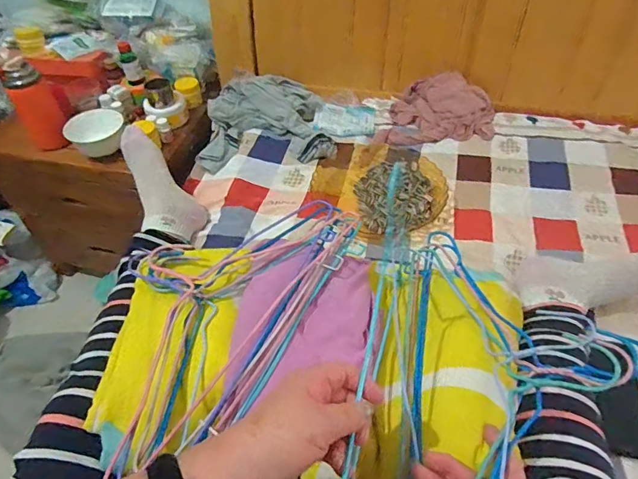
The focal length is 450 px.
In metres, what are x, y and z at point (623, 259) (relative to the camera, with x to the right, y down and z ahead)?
(0.452, 0.030, 0.687)

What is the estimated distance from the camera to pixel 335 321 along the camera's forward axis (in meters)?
0.54

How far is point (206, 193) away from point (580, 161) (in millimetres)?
782

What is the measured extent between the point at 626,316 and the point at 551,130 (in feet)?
1.55

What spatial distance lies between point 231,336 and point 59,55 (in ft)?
3.08

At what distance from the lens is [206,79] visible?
3.754 ft

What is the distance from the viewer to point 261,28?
1.06m

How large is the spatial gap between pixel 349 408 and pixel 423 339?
0.23m

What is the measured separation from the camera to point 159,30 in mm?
1117

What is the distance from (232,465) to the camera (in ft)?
1.00

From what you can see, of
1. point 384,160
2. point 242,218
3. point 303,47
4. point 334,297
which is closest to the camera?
point 334,297

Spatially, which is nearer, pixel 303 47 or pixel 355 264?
pixel 355 264

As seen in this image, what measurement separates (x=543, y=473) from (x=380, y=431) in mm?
165

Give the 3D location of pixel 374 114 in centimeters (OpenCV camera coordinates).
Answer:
(13.1, -29.5, 107.1)

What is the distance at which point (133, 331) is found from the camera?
0.53 m

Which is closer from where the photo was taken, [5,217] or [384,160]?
[384,160]

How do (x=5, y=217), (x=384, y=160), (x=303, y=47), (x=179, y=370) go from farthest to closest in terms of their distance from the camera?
(x=5, y=217) → (x=303, y=47) → (x=384, y=160) → (x=179, y=370)

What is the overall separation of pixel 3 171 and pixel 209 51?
0.63 m

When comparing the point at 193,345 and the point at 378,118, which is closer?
the point at 193,345

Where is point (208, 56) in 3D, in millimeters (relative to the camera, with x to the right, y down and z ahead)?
(-280, -463, 1135)

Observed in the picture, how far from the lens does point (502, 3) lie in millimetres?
953

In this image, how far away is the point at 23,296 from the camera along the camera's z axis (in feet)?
4.34

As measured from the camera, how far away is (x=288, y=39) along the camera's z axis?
1062 millimetres
